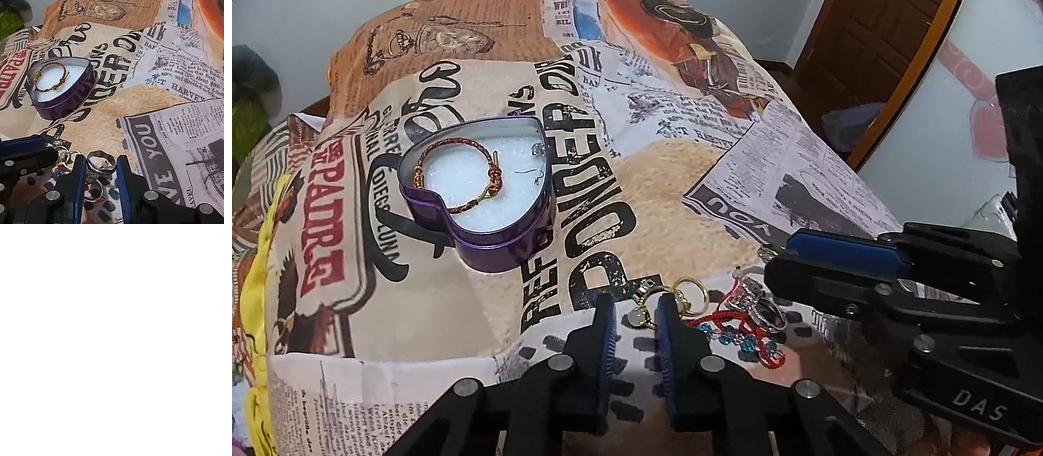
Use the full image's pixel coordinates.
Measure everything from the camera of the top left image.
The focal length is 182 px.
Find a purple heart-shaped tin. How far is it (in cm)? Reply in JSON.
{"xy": [72, 101], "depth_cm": 23.8}
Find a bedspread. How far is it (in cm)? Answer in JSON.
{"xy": [207, 142], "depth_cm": 17.0}
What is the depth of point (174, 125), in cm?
18.1
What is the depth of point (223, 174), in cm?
14.1
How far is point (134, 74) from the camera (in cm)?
26.3
